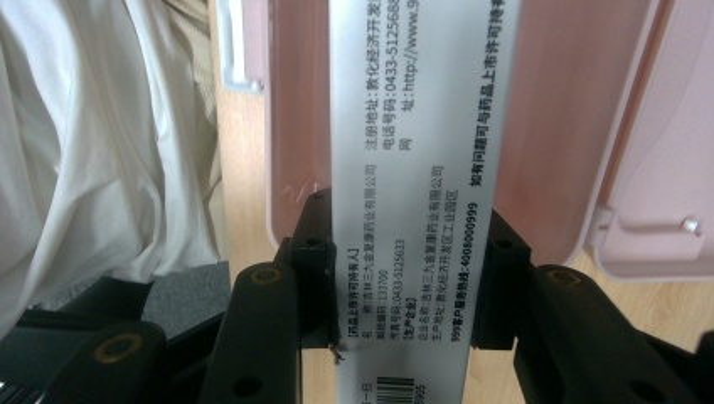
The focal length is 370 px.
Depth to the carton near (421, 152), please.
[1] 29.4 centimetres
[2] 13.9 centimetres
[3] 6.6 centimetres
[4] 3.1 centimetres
[3]
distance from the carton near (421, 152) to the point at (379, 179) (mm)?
9 millimetres
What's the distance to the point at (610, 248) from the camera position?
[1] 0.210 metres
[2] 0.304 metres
[1]
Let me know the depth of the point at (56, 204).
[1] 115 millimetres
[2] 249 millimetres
[2]
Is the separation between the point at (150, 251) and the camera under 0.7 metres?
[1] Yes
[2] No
[1]
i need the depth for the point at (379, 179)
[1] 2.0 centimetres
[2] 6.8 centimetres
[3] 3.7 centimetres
[2]
